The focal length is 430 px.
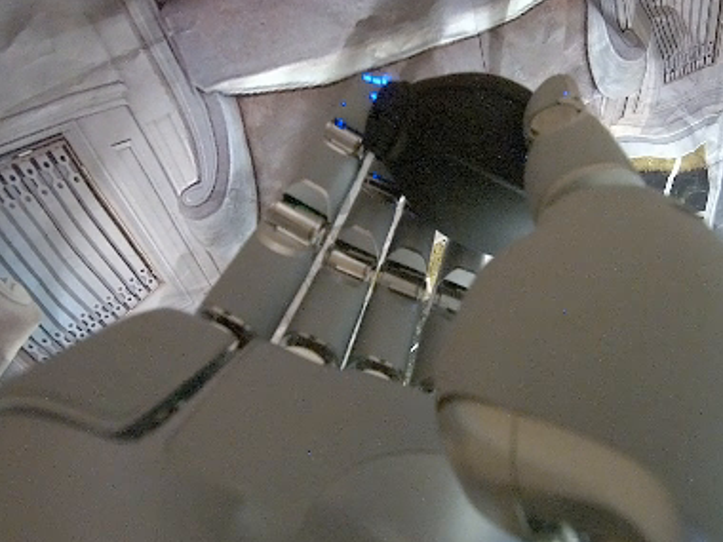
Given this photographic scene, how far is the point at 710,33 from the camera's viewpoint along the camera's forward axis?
615mm

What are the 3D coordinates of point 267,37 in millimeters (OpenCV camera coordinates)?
(-93, -221, 449)

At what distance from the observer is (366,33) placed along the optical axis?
49.3 cm

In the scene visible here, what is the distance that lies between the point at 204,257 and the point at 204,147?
0.127 metres

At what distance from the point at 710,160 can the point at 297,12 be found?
72.9 cm

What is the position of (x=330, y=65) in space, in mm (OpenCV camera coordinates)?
(-34, -219, 497)

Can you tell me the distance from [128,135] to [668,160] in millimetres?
791

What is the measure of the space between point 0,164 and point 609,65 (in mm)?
728

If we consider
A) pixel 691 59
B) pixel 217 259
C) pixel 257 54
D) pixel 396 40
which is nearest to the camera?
pixel 257 54

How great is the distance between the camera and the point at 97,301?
478 mm

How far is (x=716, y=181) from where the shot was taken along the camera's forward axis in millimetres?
705

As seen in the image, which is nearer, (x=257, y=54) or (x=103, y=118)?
(x=103, y=118)

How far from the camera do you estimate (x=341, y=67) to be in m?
0.500

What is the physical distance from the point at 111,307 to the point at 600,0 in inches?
28.40

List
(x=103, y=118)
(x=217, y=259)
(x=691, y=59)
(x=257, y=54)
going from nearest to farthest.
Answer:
(x=103, y=118)
(x=257, y=54)
(x=217, y=259)
(x=691, y=59)

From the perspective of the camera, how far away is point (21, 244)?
1.390ft

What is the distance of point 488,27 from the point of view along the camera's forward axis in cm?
53.1

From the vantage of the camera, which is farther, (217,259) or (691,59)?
(691,59)

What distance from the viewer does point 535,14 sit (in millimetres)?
553

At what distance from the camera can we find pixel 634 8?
1.909 ft

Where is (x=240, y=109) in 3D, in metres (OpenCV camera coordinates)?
(-0.129, -0.163, 0.483)

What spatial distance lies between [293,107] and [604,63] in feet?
1.505

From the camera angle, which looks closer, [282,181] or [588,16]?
[282,181]
